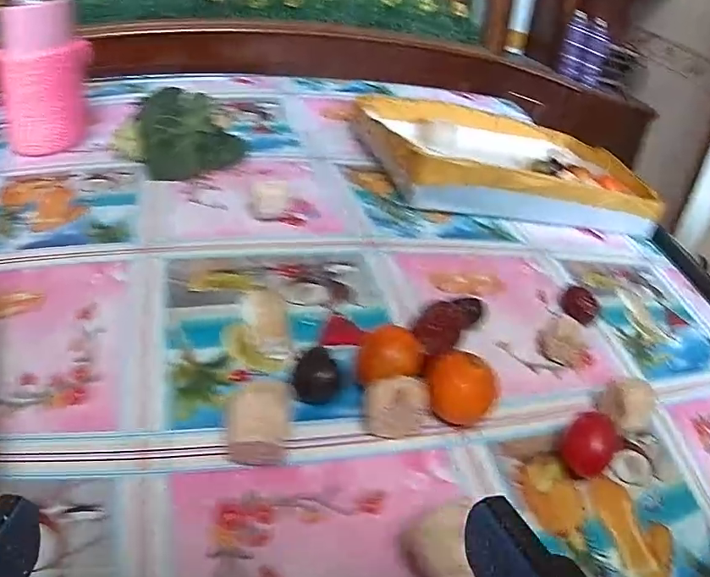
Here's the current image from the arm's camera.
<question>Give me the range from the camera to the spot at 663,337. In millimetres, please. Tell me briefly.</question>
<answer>The distance between the lens and the spot at 663,337 is 348 millimetres.</answer>
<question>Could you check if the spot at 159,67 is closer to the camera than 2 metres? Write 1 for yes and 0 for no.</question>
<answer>1</answer>
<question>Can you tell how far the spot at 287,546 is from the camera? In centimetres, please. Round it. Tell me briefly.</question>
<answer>The range from the camera to the spot at 287,546 is 18 centimetres.</answer>
